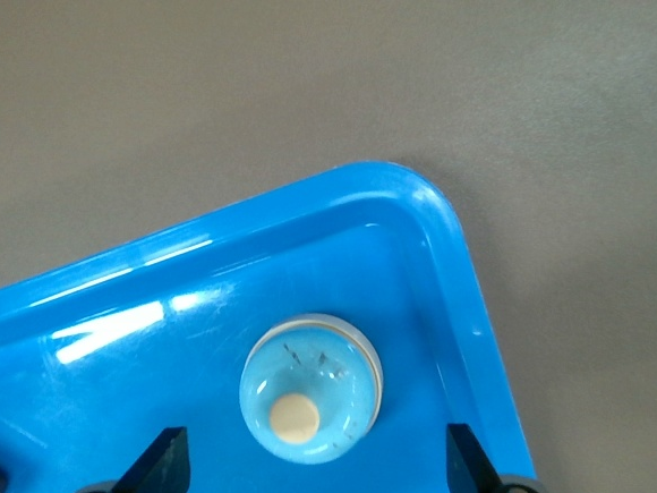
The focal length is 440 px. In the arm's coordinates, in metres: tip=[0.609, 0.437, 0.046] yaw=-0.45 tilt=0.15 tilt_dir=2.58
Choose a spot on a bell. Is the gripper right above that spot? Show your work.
Bell: pixel (310, 388)
Spot straight below the gripper: (320, 424)
Error right in the image ~ -0.004 m
Error up in the image ~ 0.013 m
Image right, in the arm's axes = (cos(yaw), sin(yaw)) = (cos(-0.45), sin(-0.45)) = (0.900, -0.435)
Image up, in the arm's axes = (-sin(yaw), cos(yaw)) = (0.435, 0.900)
Move = error right * image right + error up * image up = -0.004 * (0.900, -0.435) + 0.013 * (0.435, 0.900) = (0.002, 0.013) m
Target = tip + move = (0.609, 0.437) + (0.002, 0.013) = (0.611, 0.450) m
Distance to move = sqrt(0.002**2 + 0.013**2) = 0.013 m
Lined up (within 0.02 m)? 0.013 < 0.02, so yes
